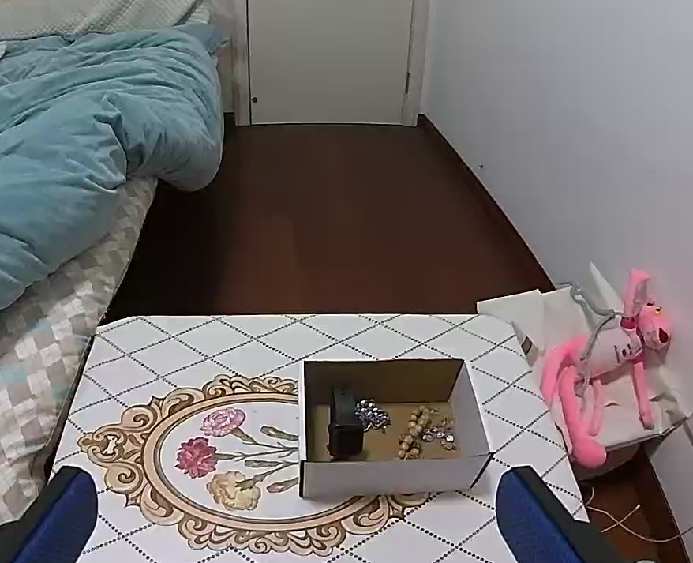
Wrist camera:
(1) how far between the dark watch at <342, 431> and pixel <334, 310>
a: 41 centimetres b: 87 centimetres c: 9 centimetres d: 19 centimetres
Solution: b
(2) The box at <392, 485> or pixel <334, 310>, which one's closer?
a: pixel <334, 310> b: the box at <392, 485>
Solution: b
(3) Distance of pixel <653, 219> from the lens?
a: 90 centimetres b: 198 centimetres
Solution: a
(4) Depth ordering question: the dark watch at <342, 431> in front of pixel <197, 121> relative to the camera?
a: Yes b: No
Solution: a
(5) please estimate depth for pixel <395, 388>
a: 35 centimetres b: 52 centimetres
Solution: b
